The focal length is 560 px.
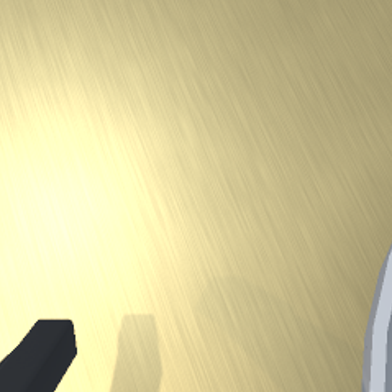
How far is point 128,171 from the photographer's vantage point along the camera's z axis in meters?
0.19

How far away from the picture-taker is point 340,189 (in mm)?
185

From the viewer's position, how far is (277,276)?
176 millimetres

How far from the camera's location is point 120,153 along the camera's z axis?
188mm

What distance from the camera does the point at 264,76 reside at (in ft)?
0.65

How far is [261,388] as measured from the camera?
16.5 centimetres

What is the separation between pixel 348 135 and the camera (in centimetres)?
19.2

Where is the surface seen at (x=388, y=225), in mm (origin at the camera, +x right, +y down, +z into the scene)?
(64, 10, 182)

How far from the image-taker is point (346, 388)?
0.17 metres

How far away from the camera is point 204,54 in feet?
0.66
